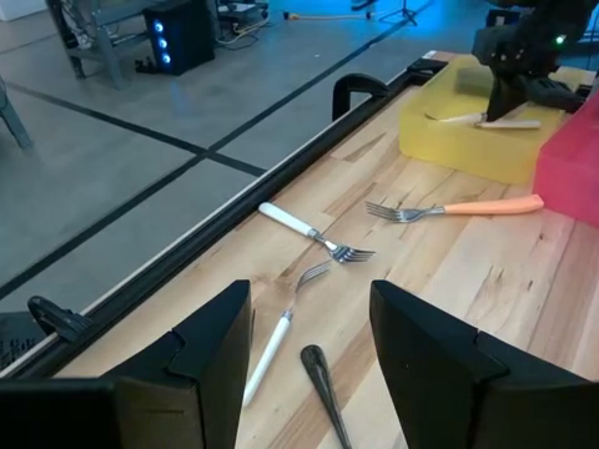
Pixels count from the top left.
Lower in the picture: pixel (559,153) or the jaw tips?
the jaw tips
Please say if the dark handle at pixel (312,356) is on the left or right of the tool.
right
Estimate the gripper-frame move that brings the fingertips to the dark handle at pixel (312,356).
right 0.9 in, then down 6.7 in, then forward 7.7 in
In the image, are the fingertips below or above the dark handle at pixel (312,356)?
above
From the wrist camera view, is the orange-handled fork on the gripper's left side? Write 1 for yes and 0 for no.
0
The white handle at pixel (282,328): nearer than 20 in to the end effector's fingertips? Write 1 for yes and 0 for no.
1
